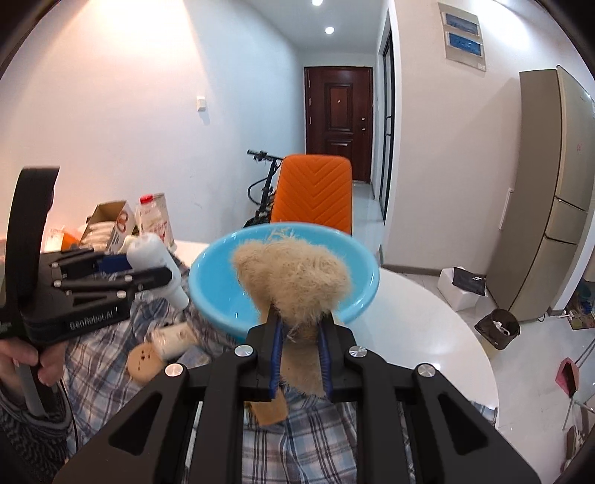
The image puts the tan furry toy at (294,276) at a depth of 4.1 in.
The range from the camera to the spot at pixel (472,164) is 44.5 in.
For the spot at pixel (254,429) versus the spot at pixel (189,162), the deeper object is the spot at pixel (189,162).
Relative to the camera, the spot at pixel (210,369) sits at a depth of 2.7 in.
